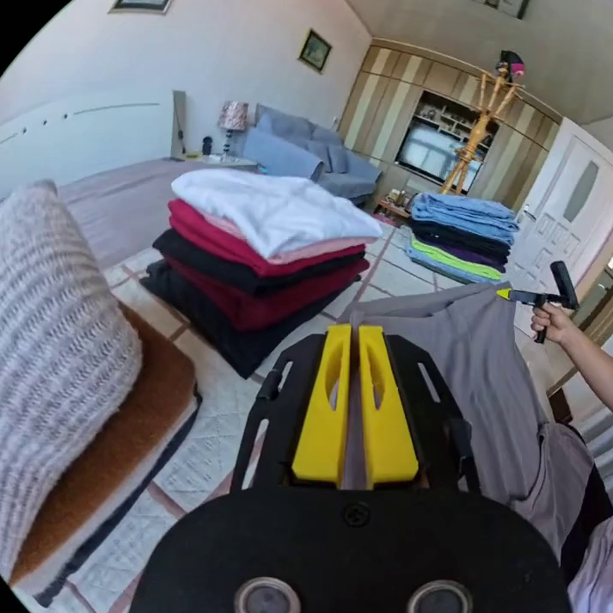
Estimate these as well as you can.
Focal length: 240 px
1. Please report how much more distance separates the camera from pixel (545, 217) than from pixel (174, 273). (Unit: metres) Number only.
0.98
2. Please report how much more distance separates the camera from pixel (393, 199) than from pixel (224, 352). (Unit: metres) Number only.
2.14
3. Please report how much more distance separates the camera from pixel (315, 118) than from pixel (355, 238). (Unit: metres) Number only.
2.30
